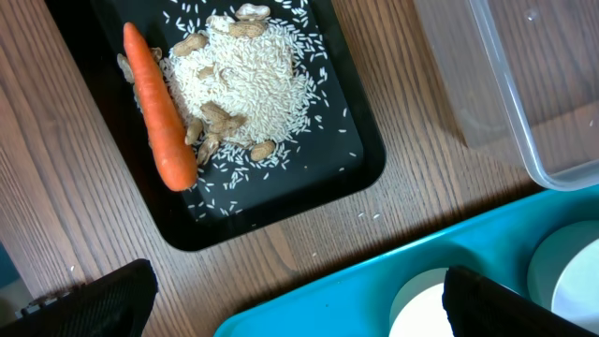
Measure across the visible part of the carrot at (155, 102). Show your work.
Physical span ≈ 13.4 cm
Edge pixels: (129, 23), (184, 188)
Span in pixels = sqrt((184 - 129)^2 + (188 - 23)^2) = 174 px
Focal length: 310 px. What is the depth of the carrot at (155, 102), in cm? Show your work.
Depth = focal length * physical span / span in pixels = 310 * 13.4 / 174 = 23.9 cm
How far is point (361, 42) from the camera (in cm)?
24.8
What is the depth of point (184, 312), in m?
0.299
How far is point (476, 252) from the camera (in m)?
0.271
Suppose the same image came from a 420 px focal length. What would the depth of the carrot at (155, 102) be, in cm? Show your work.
Depth = focal length * physical span / span in pixels = 420 * 13.4 / 174 = 32.3 cm
